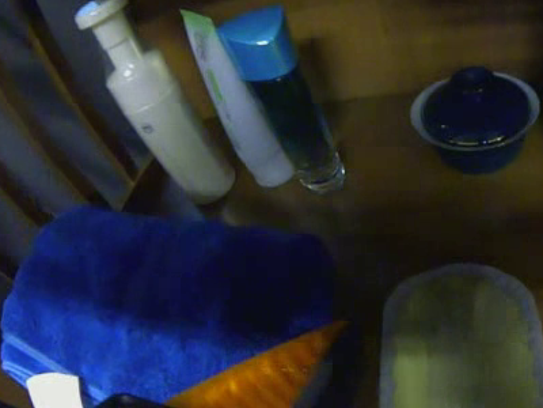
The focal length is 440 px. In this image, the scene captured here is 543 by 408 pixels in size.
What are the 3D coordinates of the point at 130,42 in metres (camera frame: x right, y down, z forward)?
(-0.099, -0.106, 0.256)

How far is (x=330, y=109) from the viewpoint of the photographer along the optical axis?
36.1cm

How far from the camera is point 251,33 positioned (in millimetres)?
210

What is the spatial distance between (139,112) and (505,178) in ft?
0.781

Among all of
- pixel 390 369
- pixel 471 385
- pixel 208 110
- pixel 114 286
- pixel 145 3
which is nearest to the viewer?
pixel 471 385

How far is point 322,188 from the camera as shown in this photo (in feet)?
0.963

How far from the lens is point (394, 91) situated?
33.9 centimetres

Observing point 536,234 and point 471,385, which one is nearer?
point 471,385

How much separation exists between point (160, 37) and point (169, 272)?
263mm

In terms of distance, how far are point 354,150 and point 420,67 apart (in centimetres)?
9.2

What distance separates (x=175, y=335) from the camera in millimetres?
191

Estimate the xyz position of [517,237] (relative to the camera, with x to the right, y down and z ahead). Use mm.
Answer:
(128, 23, 209)

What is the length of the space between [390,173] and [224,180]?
0.410 feet

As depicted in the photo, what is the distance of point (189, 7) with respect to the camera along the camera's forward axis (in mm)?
338

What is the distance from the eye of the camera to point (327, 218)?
28.0 cm

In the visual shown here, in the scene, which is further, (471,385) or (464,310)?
(464,310)

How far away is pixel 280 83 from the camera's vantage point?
9.05 inches
